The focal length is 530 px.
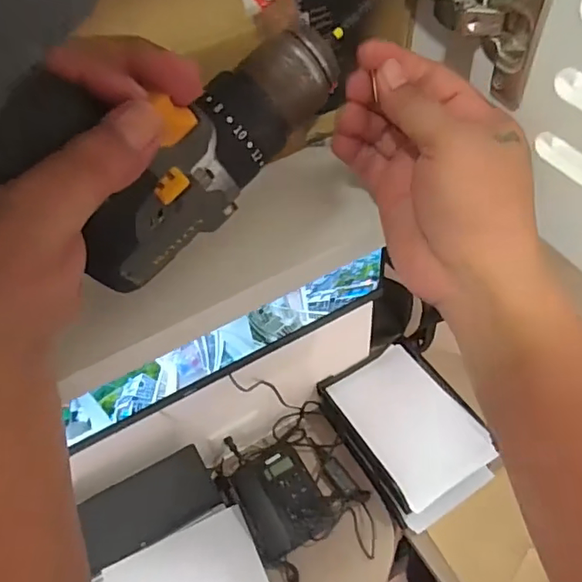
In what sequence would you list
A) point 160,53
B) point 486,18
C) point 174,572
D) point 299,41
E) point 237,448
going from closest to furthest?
1. point 160,53
2. point 299,41
3. point 486,18
4. point 174,572
5. point 237,448

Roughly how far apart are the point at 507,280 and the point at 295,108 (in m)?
0.130

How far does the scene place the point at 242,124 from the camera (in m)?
0.246

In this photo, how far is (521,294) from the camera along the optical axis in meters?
0.248

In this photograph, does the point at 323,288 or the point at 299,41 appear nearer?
the point at 299,41

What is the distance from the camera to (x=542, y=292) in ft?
0.802

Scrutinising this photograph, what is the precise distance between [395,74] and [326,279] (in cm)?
53.4

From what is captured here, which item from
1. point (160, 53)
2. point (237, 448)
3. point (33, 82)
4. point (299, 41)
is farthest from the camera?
point (237, 448)

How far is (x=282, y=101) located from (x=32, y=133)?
121mm

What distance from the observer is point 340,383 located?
3.934 feet

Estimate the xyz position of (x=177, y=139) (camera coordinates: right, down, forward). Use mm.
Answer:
(-50, -66, 230)

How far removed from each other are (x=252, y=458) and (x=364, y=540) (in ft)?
0.915

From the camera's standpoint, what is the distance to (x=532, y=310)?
0.808 feet

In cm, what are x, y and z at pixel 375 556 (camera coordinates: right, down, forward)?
(16.7, 52.5, 104.7)

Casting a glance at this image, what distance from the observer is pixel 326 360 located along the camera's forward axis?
1.190 m

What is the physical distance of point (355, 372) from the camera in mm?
1209

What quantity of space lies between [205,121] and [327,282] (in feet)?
1.888

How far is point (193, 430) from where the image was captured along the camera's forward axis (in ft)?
3.595

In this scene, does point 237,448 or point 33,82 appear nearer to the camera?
point 33,82

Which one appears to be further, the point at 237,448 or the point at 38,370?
the point at 237,448

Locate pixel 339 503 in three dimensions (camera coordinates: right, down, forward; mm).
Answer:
(100, 441, 1098)

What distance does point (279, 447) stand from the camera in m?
1.151

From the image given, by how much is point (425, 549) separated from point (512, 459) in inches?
37.01
